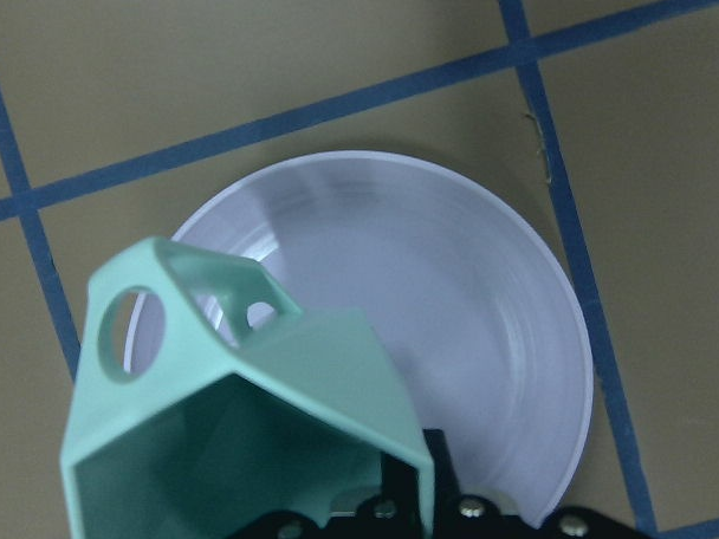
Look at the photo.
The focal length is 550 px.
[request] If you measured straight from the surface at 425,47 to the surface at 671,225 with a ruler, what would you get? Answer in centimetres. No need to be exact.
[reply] 14 centimetres
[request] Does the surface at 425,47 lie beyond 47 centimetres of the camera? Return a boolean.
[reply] false
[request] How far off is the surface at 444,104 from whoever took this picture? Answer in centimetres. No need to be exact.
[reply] 24 centimetres
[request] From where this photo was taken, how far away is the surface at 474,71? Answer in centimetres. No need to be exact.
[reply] 24 centimetres
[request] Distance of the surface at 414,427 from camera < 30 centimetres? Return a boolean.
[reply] true
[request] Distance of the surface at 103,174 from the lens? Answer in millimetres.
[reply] 256 millimetres
